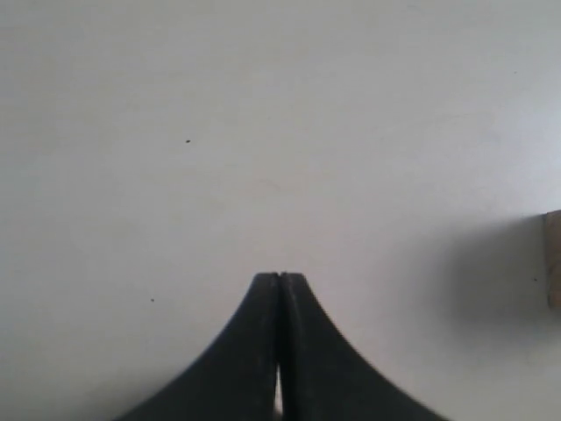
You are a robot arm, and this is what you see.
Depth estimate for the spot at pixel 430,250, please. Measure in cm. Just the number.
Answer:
20.3
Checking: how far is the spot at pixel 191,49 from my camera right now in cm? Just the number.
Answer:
19.3
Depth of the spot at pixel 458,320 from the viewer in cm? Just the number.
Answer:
20.0
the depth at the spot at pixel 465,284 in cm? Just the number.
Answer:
20.4
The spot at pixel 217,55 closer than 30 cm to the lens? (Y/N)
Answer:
Y
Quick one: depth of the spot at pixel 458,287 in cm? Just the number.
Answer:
20.3
